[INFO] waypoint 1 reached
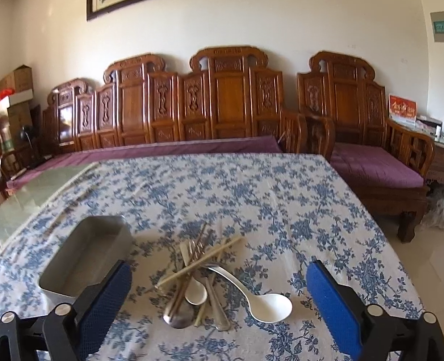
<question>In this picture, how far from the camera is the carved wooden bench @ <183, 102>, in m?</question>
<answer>1.46 metres</answer>
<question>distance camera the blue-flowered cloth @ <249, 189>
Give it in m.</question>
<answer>0.60 metres</answer>
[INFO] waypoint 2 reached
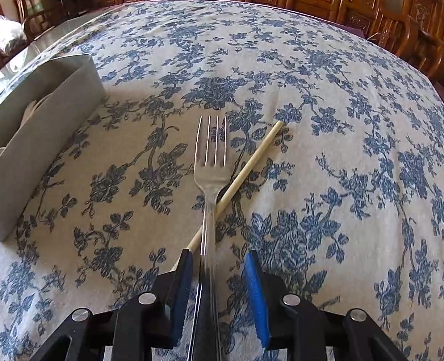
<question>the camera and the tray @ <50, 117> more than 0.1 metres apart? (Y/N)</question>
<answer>Y</answer>
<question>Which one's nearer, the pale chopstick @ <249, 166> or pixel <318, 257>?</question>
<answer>pixel <318, 257></answer>
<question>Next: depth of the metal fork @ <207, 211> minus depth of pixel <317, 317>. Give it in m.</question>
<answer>0.08 metres</answer>
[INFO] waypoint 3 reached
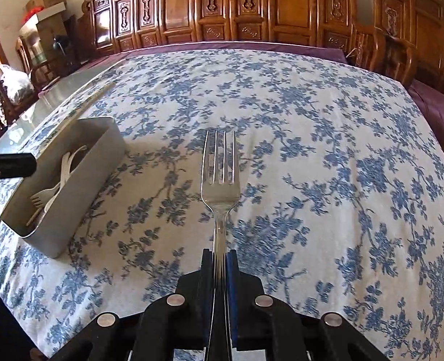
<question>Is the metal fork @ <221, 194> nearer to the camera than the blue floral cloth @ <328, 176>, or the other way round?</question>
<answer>the metal fork</answer>
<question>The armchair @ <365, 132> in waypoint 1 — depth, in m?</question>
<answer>1.33 metres</answer>
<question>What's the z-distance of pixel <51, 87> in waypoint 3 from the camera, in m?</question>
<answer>1.19 metres</answer>
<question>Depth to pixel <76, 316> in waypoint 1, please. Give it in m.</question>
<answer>0.06 metres</answer>
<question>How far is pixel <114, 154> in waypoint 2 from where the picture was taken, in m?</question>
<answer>0.17 metres</answer>
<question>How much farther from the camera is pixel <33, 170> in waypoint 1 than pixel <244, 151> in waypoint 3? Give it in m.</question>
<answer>1.02 metres</answer>
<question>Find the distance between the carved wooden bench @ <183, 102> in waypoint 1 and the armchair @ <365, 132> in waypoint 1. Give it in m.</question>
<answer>1.29 metres</answer>
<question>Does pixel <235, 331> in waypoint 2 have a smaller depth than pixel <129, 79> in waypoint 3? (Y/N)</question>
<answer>Y</answer>
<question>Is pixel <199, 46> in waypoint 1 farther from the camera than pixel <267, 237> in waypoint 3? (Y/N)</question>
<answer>Y</answer>
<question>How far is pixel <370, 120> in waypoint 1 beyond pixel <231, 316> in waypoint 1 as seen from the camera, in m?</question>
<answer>1.04 metres</answer>
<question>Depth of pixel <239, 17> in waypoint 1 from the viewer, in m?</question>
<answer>1.25 metres</answer>
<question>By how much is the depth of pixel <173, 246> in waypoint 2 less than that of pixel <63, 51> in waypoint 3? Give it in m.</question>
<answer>1.14 metres</answer>
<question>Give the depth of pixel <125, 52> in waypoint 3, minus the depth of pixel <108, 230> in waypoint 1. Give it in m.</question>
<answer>0.90 metres</answer>
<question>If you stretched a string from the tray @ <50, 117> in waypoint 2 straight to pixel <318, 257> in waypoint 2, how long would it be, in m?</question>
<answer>0.25 metres</answer>
